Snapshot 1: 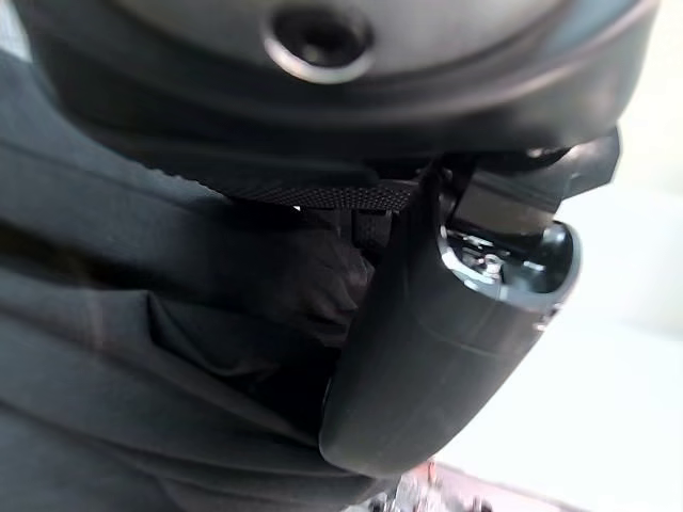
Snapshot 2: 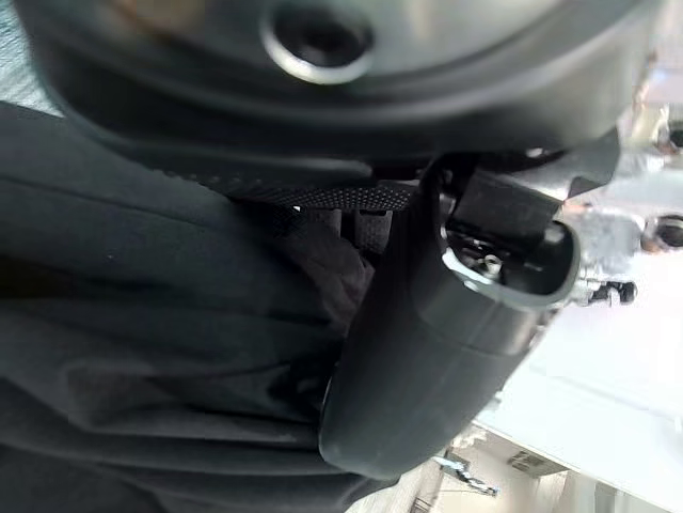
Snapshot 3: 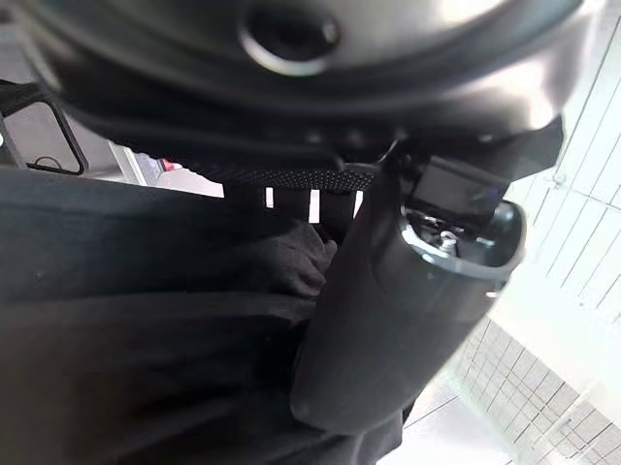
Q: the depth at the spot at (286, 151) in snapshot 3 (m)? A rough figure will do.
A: about 0.07 m
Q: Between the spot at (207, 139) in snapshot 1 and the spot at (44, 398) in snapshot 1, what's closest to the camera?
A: the spot at (207, 139) in snapshot 1
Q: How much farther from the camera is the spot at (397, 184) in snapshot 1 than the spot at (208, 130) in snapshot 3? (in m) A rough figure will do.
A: 0.02 m
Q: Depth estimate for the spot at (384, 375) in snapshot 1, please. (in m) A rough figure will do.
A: about 0.09 m
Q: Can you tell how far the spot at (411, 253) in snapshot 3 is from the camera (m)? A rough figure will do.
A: about 0.07 m
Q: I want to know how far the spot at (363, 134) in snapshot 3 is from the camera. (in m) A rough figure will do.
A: about 0.06 m
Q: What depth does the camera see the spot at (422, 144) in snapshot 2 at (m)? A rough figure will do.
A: about 0.06 m
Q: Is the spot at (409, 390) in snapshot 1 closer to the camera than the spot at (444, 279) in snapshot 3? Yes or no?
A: no
